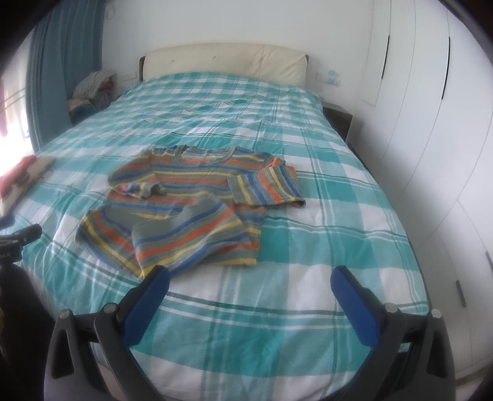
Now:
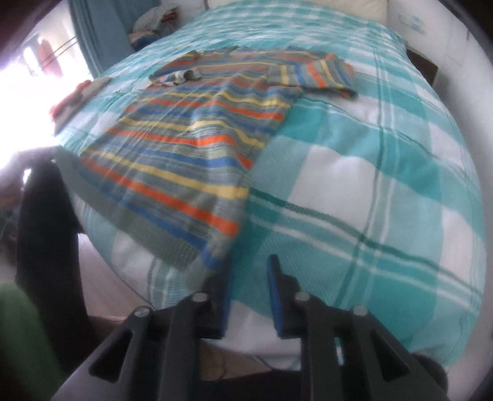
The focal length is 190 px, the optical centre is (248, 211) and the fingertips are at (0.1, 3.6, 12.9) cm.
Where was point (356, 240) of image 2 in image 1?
[332, 315]
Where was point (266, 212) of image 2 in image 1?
[273, 320]
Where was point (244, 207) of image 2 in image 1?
[256, 321]
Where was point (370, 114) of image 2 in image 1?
[316, 216]
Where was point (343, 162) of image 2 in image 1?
[311, 271]
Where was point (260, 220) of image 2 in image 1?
[271, 326]
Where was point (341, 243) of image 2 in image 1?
[324, 321]
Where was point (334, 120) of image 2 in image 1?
[296, 236]
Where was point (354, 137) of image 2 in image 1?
[312, 246]
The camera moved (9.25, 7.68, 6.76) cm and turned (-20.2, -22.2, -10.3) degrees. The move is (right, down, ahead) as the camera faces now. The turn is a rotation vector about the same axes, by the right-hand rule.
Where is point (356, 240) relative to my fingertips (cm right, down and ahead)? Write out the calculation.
In image 1: (332, 315)
Lens distortion: too large to triangulate
Depth: about 14.3 cm
Right of the camera: about 9.3 cm
Down from the camera: about 2.4 cm
Offset = (right, down, depth) - fingertips = (9.3, 2.4, 14.3) - (0.1, 3.6, 12.9) = (9.2, -1.2, 1.4) cm
Is that point where the fingertips would close? no
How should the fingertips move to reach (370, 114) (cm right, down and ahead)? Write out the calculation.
In image 1: (316, 216)
Lens distortion: too large to triangulate
Depth: about 20.8 cm
Right of the camera: about 17.7 cm
Down from the camera: about -14.2 cm
Offset = (right, down, depth) - fingertips = (17.7, -14.2, 20.8) - (0.1, 3.6, 12.9) = (17.6, -17.8, 7.9) cm
Is that point where the fingertips would close? no
